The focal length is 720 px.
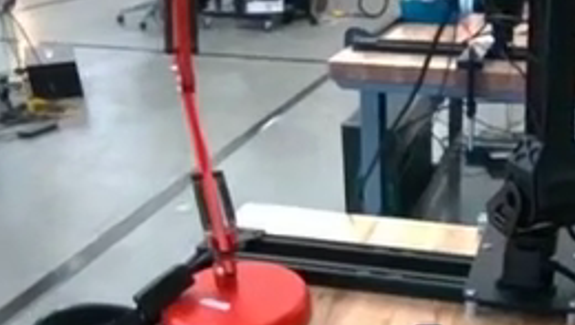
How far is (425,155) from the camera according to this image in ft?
8.603

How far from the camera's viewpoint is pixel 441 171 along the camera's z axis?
9.531 feet

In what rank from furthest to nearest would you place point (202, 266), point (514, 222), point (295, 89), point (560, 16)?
point (295, 89) > point (202, 266) > point (514, 222) > point (560, 16)

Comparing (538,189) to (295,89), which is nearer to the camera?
(538,189)

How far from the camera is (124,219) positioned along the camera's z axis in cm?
315.8

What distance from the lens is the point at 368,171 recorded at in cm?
193.8

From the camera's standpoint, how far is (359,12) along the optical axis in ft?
19.716

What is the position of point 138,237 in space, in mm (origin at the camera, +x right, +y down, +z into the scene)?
(-563, 303, 2991)

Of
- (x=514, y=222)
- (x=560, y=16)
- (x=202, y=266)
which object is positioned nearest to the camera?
(x=560, y=16)

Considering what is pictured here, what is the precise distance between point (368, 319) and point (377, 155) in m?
1.213

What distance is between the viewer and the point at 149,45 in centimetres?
569.1

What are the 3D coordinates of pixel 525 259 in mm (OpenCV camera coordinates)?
(242, 98, 702)

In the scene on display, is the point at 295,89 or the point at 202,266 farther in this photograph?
the point at 295,89

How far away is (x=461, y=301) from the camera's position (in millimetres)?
740

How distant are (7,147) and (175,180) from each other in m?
1.085

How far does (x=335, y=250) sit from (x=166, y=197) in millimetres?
2540

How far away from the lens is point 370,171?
193.7 cm

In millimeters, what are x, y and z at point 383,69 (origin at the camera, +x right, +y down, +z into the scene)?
(242, -229, 1806)

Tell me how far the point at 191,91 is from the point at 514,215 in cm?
36.7

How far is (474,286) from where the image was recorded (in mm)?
725

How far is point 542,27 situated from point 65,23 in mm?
5729

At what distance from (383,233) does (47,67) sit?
3.944m
